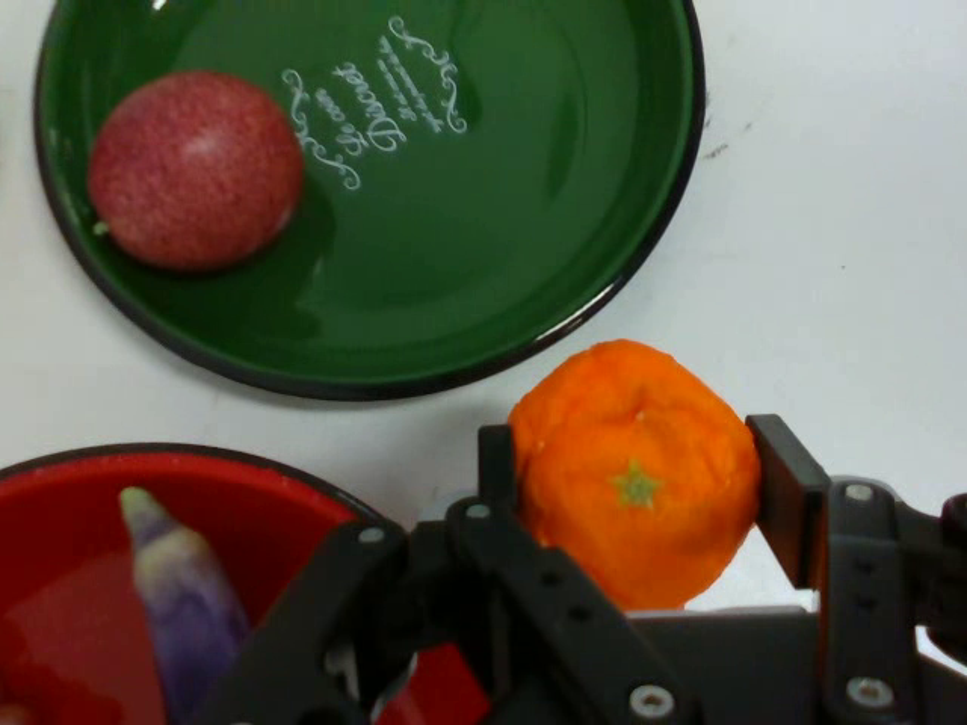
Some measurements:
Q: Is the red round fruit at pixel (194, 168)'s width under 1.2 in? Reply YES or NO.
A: NO.
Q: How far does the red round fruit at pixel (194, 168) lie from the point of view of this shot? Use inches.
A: Approximately 10.6 in.
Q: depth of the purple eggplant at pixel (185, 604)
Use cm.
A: Approximately 25.3 cm.
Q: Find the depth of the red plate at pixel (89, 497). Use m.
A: Approximately 0.269 m.
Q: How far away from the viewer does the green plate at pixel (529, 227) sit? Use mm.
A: Approximately 316 mm.
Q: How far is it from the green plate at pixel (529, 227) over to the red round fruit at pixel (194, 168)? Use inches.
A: Approximately 4.4 in.
